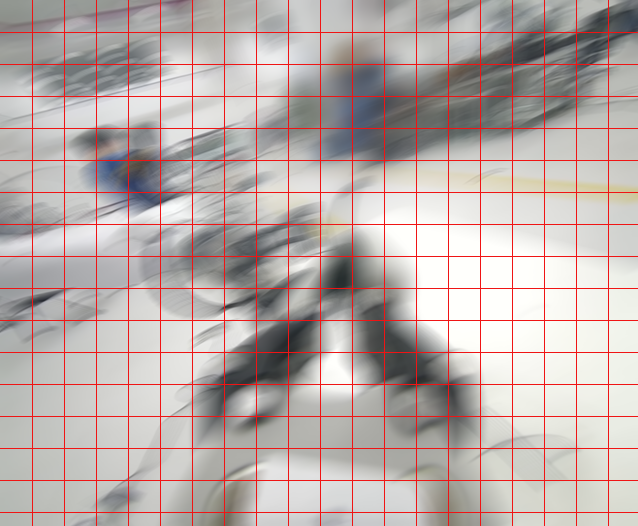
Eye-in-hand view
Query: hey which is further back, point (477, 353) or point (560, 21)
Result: Point (560, 21).
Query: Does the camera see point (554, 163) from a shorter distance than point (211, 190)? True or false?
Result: True.
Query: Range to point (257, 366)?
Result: Roughly 0.07 m.
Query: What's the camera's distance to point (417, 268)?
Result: Roughly 0.53 m.
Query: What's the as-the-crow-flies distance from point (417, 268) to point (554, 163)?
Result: Roughly 2.69 m.
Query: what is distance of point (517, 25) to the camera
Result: Roughly 2.76 m.
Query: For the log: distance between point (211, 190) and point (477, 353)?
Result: Roughly 3.51 m.
